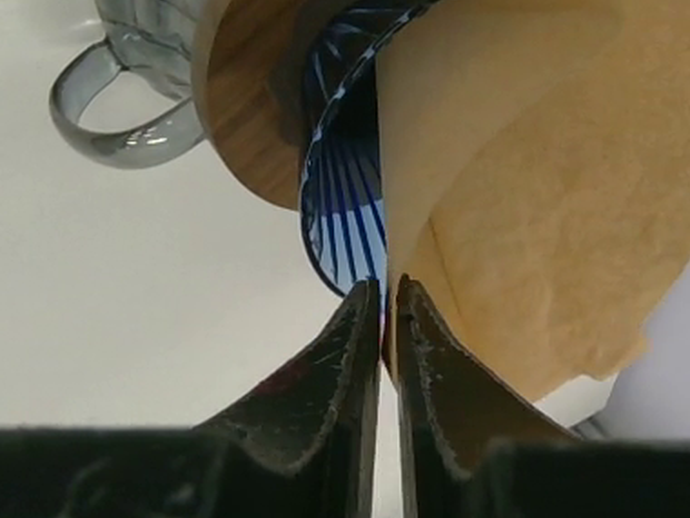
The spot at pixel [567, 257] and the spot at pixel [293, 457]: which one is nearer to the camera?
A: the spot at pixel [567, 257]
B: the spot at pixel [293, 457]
B: the spot at pixel [293, 457]
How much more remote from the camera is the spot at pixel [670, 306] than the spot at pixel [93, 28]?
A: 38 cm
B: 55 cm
A: 38 cm
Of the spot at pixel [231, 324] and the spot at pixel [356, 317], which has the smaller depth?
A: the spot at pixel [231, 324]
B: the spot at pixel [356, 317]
B: the spot at pixel [356, 317]
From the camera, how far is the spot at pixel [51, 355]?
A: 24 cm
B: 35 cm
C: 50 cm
B: 35 cm
